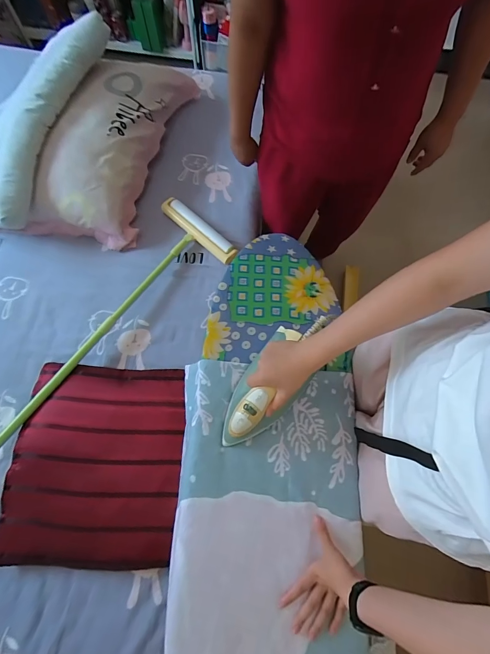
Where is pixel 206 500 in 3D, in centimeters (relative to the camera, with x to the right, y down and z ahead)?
(-6.5, 29.4, 53.9)

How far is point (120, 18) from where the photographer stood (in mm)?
1505

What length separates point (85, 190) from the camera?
841 mm

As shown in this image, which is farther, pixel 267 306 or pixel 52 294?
pixel 52 294

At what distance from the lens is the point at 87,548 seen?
0.659m

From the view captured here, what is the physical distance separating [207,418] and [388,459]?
309mm

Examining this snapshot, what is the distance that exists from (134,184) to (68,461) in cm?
75.4

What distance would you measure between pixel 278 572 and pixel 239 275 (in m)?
0.543

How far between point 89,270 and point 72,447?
471 millimetres

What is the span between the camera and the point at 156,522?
66.8 cm

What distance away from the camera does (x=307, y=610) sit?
485mm

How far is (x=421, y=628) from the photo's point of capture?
1.055 feet

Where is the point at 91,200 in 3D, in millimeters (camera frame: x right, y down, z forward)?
(-405, -337, 849)

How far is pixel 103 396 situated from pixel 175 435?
0.194 m

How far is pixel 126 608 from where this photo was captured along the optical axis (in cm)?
66.4

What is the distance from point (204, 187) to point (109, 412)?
72.6 cm

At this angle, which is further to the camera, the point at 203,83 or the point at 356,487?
the point at 203,83

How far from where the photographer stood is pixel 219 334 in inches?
25.29

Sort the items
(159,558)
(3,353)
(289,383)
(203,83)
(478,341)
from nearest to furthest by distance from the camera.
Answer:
(478,341), (289,383), (159,558), (3,353), (203,83)

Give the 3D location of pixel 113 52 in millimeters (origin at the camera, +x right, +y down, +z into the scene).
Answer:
(-641, -1340, 1555)

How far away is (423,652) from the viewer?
316mm

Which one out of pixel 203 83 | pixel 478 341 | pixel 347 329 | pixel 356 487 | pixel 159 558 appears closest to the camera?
pixel 478 341

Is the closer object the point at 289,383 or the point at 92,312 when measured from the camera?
the point at 289,383
